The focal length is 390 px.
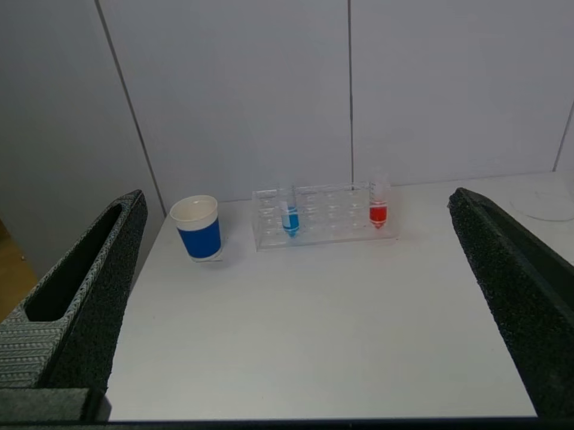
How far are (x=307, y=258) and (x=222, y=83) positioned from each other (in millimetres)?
348

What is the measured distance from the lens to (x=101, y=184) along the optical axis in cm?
84.4

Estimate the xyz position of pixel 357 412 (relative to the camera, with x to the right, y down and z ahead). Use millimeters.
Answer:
(75, 212, 415)

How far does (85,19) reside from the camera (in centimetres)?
63.6

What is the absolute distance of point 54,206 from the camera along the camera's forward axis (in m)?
0.890

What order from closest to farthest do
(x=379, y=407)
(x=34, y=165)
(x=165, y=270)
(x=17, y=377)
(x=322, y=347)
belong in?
1. (x=17, y=377)
2. (x=379, y=407)
3. (x=322, y=347)
4. (x=165, y=270)
5. (x=34, y=165)

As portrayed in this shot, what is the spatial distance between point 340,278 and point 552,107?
51.7 centimetres

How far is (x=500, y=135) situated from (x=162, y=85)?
64.9cm

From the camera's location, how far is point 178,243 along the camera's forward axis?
720 mm

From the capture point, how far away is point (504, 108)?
0.723 m

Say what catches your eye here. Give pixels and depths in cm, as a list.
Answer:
- blue-and-white paper cup [198, 229]: 62.0 cm
- red-pigment tube [378, 212]: 63.8 cm
- blue-pigment tube [289, 220]: 66.4 cm

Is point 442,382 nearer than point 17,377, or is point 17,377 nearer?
point 17,377

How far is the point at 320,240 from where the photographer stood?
0.678 metres

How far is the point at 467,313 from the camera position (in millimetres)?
513

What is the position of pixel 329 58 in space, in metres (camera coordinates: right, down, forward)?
(0.072, -0.271, 0.665)

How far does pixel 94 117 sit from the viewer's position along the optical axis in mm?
743

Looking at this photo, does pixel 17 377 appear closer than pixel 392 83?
Yes

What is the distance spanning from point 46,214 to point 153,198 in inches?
11.34
